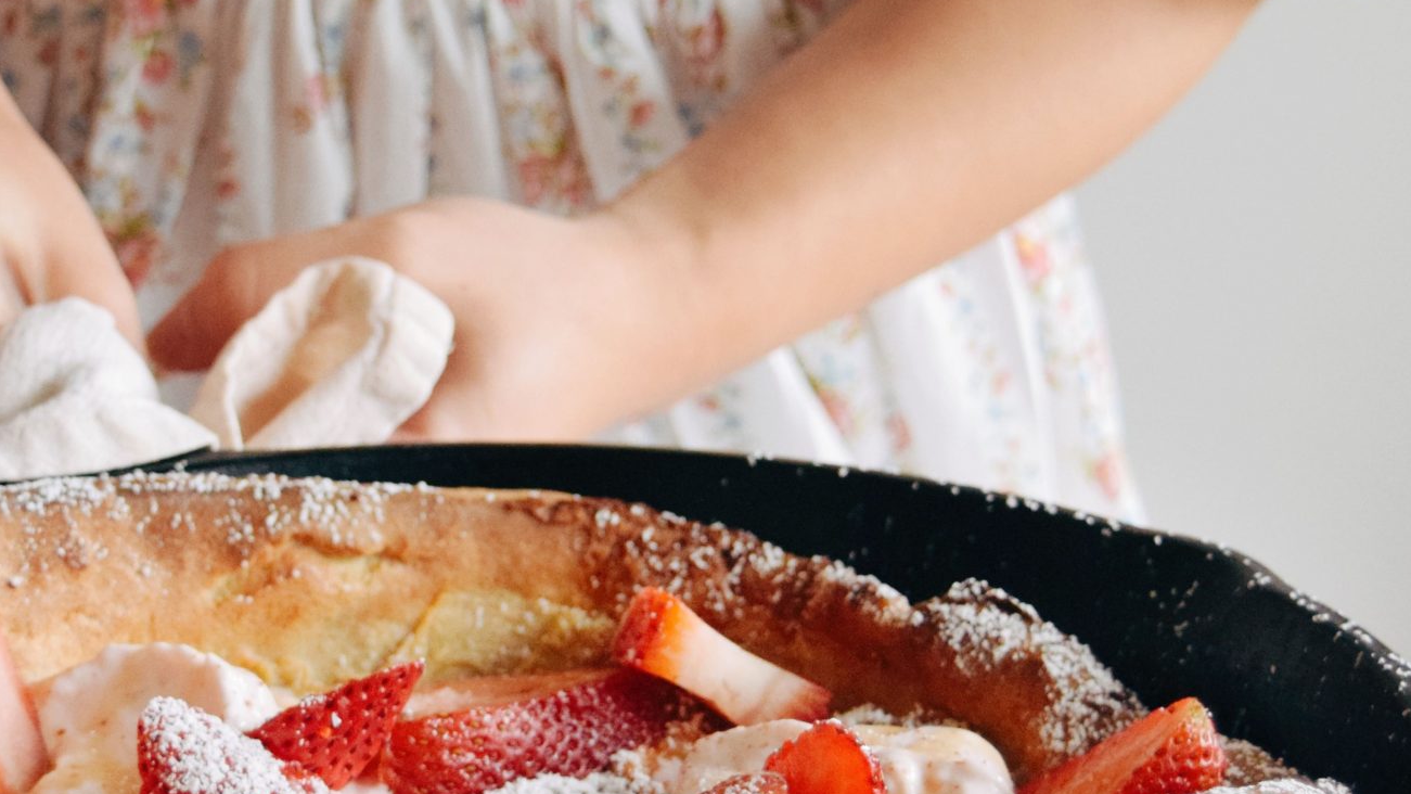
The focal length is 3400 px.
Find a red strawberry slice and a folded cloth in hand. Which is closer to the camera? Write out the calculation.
Red strawberry slice: pixel (527, 735), depth ≈ 53.8 cm
Folded cloth in hand: pixel (244, 394), depth ≈ 61.3 cm
Compare the depths: 53.8 < 61.3
Answer: red strawberry slice
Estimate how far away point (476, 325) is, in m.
0.641
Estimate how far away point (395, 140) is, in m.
0.777
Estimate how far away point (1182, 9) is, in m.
0.774
